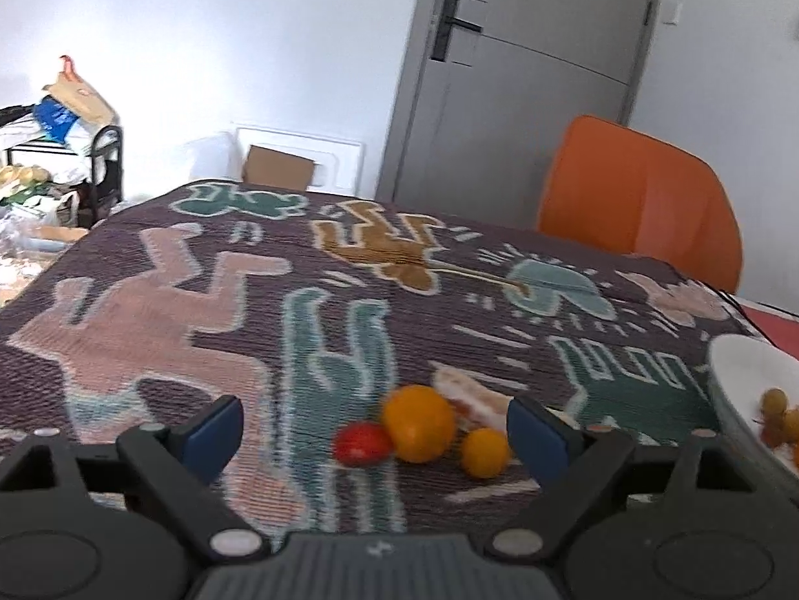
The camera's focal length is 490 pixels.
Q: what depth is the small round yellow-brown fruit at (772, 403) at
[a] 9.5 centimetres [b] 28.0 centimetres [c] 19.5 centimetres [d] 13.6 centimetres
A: b
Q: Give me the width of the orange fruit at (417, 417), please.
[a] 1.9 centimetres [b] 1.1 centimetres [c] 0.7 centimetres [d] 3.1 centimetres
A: d
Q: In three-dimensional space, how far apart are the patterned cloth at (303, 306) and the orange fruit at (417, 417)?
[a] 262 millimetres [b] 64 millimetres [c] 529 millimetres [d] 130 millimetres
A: d
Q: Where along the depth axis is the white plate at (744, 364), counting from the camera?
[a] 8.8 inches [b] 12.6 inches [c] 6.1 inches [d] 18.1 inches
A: b
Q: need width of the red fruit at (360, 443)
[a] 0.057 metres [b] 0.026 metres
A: b
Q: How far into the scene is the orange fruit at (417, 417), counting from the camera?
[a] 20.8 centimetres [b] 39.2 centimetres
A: a
